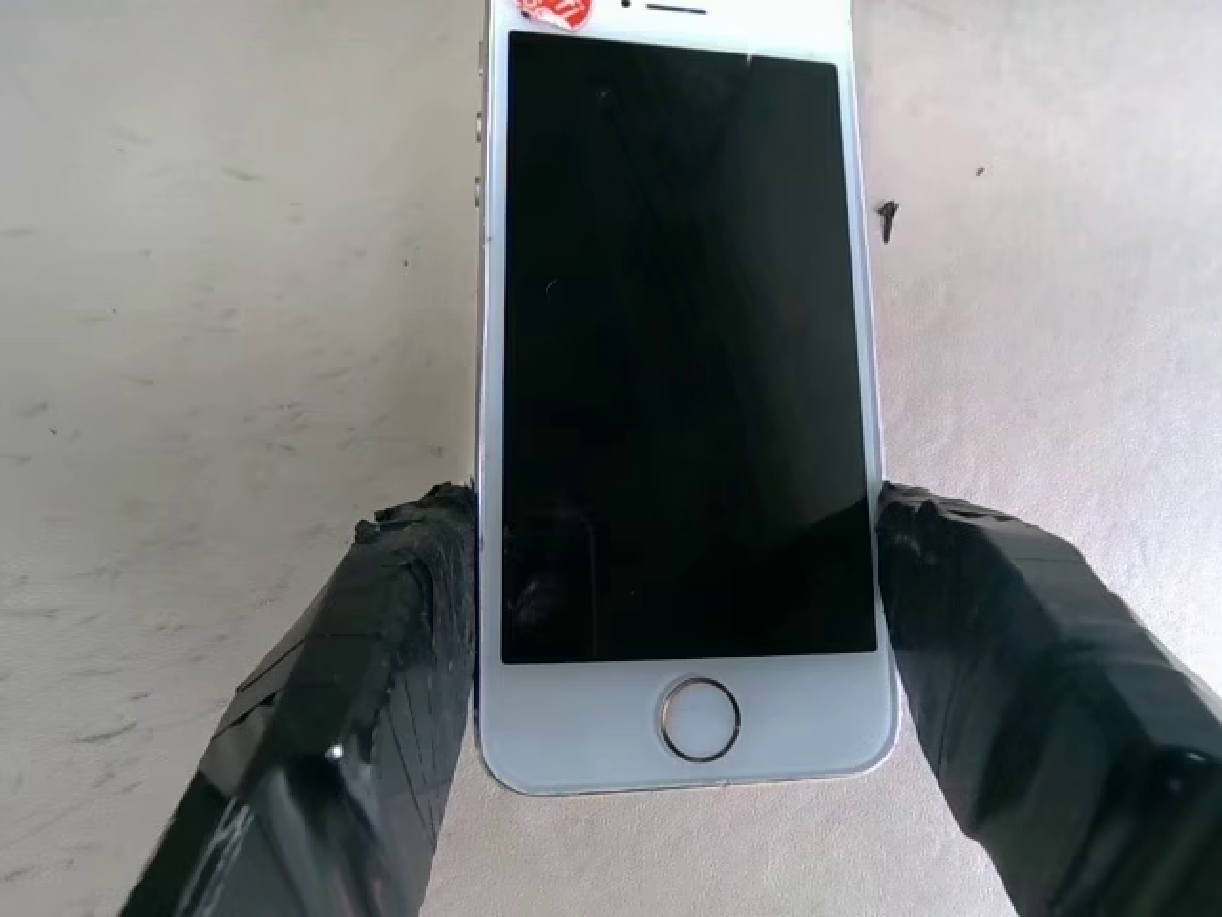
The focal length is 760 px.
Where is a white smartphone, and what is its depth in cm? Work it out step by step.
Pixel: (678, 383)
Edge pixels: (480, 397), (877, 397)
Span in pixels = 877 − 480 = 397 px
Real span ≈ 5.4 cm
Depth = focal length × real span ÷ span in pixels = 760 × 5.4 ÷ 397 = 10.3 cm
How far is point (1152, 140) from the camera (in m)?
0.146
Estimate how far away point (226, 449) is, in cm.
11.4
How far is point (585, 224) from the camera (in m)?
0.101
